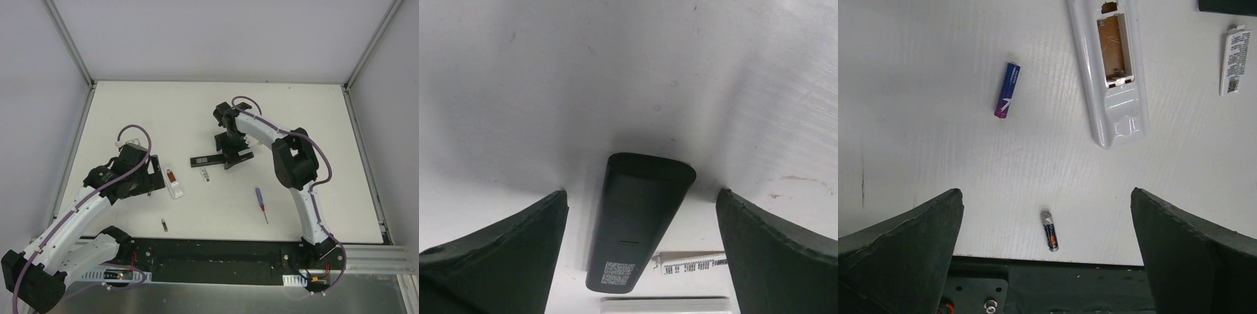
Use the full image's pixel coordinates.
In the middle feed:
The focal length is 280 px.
(1) Has the black remote at pixel (x=638, y=222) got more than 7.5cm of space between it and the camera? True or false?
Solution: true
(2) Any idea how far pixel (x=600, y=267) is from the black remote at pixel (x=638, y=222)? Answer in centimeters.
Solution: Looks like 6.3cm.
(3) How much extra distance from the camera does pixel (x=600, y=267) have compared with pixel (x=798, y=173)? Answer in centimeters.
Solution: Around 5.9cm, I think.
